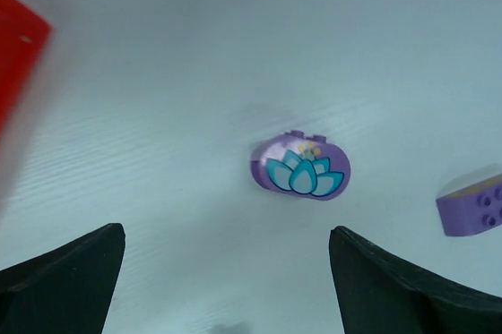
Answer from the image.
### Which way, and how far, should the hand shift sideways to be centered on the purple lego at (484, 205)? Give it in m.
Something like 0.19 meters to the right.

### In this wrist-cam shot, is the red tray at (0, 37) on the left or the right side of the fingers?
Looks like left.

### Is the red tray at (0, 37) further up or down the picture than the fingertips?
The red tray at (0, 37) is further up in the picture.

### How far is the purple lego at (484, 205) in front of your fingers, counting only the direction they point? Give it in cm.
8 centimeters from the fingertips.

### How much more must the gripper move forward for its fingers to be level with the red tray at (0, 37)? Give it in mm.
Estimated 100 millimeters.

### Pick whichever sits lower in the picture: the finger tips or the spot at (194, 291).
In the picture, the spot at (194, 291) appears lower than the finger tips.

